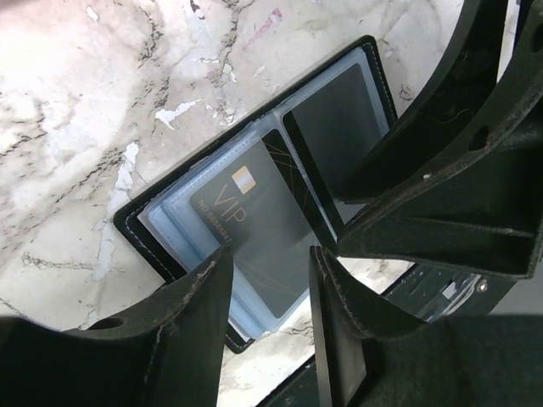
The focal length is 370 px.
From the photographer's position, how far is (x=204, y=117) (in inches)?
6.54

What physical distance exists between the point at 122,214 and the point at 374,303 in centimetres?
11.5

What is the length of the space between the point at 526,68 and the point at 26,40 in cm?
16.1

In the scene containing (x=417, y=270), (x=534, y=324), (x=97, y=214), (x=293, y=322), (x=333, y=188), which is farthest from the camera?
(x=417, y=270)

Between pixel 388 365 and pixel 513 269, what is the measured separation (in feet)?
0.418

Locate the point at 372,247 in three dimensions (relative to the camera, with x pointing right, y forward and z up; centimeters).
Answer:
(4.7, 16.8, -2.0)

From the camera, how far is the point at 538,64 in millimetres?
99

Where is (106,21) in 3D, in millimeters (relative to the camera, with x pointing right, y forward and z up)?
(-61, 139, 67)

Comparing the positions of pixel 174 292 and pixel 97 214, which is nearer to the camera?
pixel 174 292

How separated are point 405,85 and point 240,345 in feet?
0.601

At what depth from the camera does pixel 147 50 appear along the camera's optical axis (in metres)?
0.148

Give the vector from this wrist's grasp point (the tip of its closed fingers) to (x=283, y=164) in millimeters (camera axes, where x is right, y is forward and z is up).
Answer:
(6, 33, 40)

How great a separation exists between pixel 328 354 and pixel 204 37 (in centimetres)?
13.5

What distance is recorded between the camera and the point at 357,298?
0.090 m

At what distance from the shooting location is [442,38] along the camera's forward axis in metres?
0.229

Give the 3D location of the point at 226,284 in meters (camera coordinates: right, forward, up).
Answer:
(-0.015, 0.127, -0.028)

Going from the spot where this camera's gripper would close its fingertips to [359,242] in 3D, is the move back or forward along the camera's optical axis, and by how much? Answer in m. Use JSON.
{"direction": "forward", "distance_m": 0.019}

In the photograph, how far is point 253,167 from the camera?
17.5 cm

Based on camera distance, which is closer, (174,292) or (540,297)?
(174,292)

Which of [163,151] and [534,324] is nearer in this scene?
[534,324]

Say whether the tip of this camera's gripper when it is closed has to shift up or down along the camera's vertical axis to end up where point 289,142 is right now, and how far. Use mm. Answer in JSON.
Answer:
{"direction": "up", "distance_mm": 50}

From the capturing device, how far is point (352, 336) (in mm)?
59

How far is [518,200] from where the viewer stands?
0.139 metres

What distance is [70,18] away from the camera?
13.4 cm

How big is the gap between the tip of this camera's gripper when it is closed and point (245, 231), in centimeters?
3.5

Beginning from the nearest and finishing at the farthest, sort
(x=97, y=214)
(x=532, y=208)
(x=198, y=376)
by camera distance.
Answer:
(x=198, y=376), (x=532, y=208), (x=97, y=214)

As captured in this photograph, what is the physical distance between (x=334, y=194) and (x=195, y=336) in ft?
0.445
